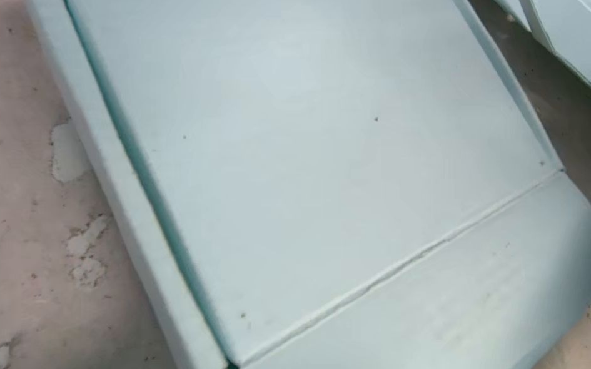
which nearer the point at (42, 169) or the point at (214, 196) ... point at (214, 196)
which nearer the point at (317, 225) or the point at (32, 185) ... point at (317, 225)
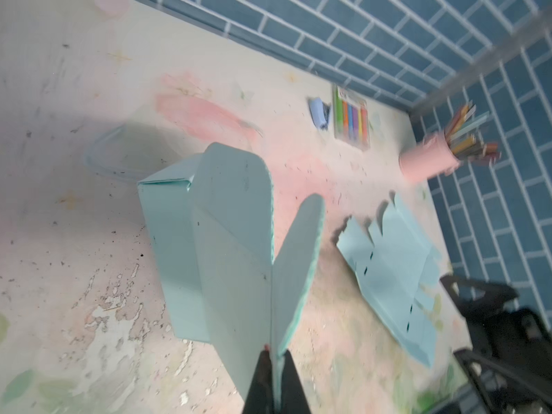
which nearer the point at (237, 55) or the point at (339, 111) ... point at (237, 55)
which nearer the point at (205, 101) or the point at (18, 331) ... point at (18, 331)
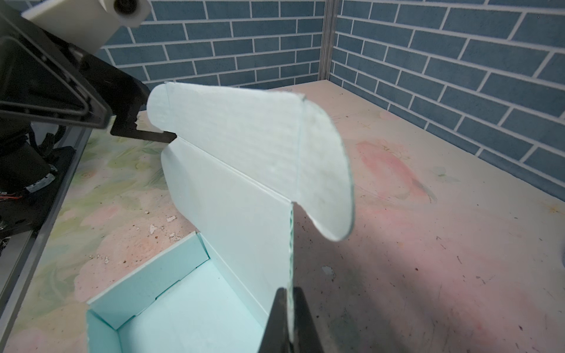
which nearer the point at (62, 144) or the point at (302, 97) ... point at (302, 97)
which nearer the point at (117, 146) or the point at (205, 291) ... point at (205, 291)
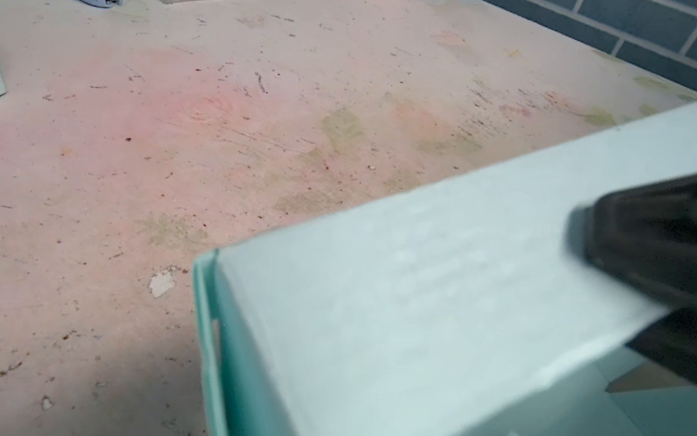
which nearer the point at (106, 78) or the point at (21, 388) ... point at (21, 388)
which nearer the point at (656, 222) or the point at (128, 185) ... point at (656, 222)
